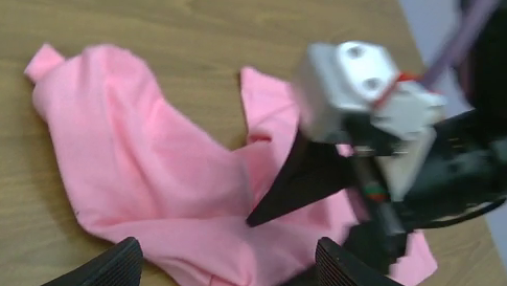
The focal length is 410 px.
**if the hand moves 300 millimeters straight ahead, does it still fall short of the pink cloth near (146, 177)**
no

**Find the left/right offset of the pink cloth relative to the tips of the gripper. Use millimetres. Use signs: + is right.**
-61

